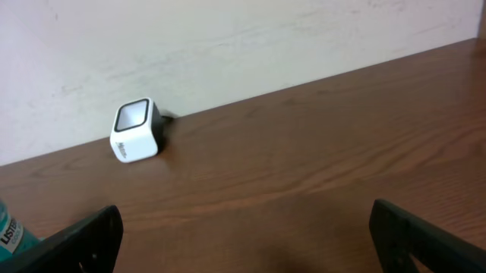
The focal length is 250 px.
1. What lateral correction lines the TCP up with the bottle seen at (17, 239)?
Left by 10.0 inches.
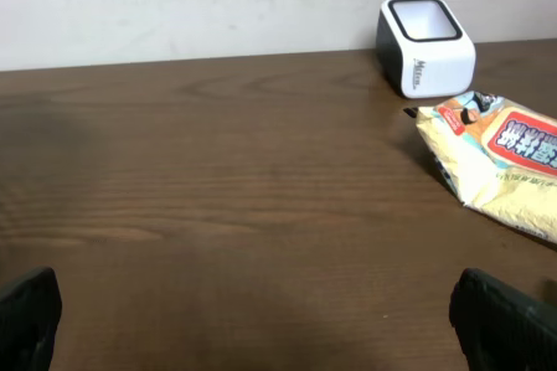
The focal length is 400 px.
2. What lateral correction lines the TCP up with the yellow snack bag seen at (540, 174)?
Right by 9.0 inches.
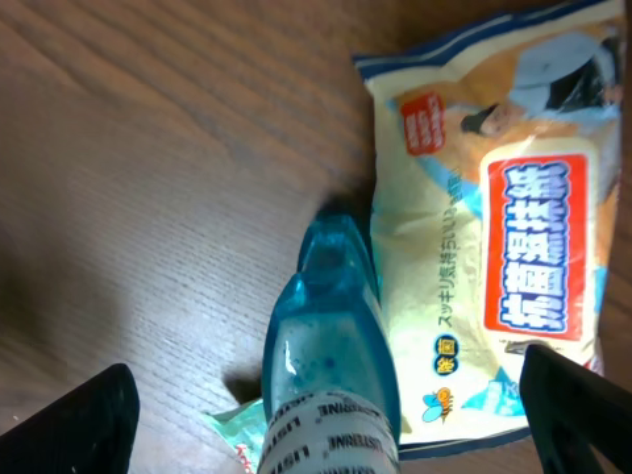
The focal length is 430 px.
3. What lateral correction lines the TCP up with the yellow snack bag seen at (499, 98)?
Right by 2.8 inches.
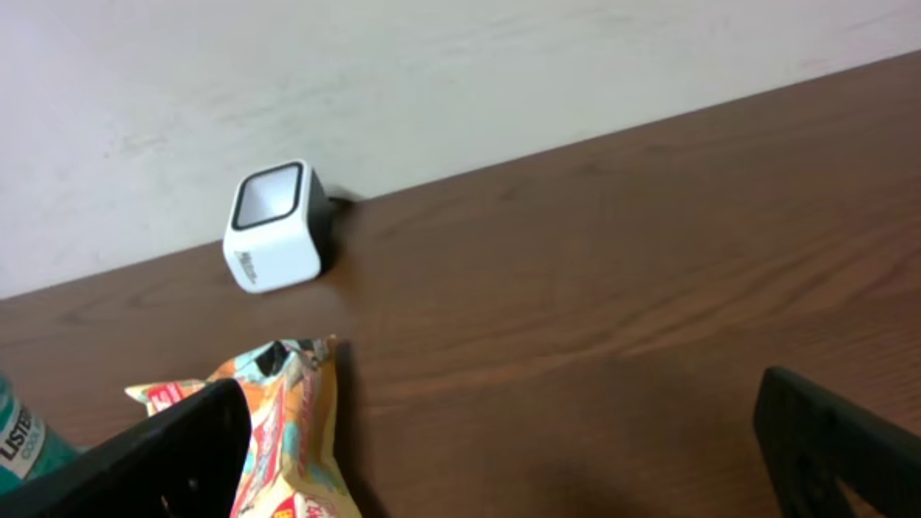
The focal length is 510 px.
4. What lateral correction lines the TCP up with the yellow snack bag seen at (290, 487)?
Left by 3.5 inches.
